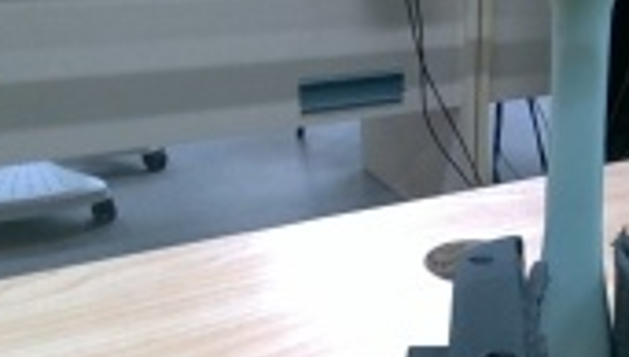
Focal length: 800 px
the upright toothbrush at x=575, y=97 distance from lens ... 100 mm
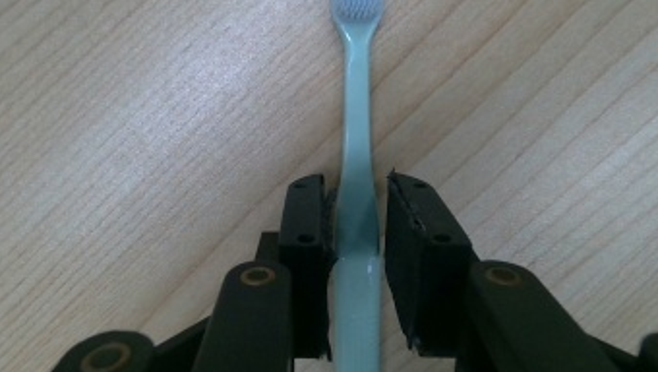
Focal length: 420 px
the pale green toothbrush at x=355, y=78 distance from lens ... 104 mm
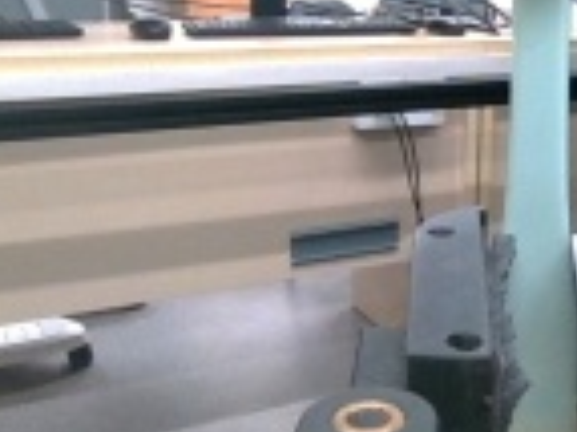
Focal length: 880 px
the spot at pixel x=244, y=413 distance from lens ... 1826 mm
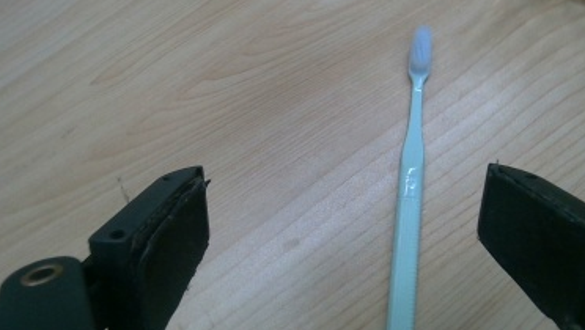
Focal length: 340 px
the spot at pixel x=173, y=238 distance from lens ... 79 mm
